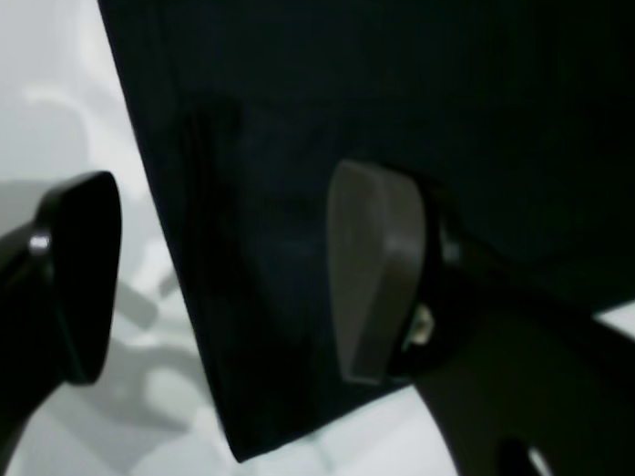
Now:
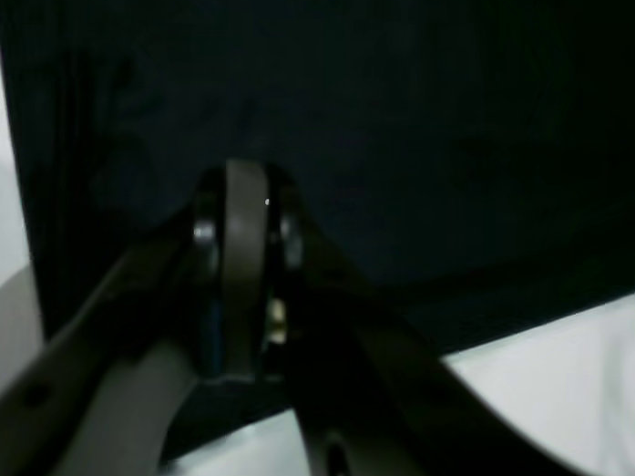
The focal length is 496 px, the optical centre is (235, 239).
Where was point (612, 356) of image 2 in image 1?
out of view
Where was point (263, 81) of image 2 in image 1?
[348, 97]
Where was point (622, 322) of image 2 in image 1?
out of view
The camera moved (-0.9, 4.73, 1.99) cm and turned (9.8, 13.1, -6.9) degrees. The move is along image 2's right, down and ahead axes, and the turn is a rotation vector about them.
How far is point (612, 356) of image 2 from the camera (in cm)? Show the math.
In image 1: out of view, so can't triangulate
Depth ≈ 29.6 cm
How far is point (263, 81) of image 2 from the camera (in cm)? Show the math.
In image 1: (348, 97)
Lens distortion: small
Corrected for the turn = (348, 97) rotated by (-9.8, -13.1, 6.9) degrees = (241, 195)
Shift in y = 195 - 81 = 114 px
Pixels from centre = 195 - 239 = -44 px
Depth = (focal length * move down - pixels from centre * move ahead) / shift = (496 * 4.73 - (-44) * 1.99) / 114 = (2346.08 - (-87.56)) / 114 = 2433.64 / 114 = 21.3 cm
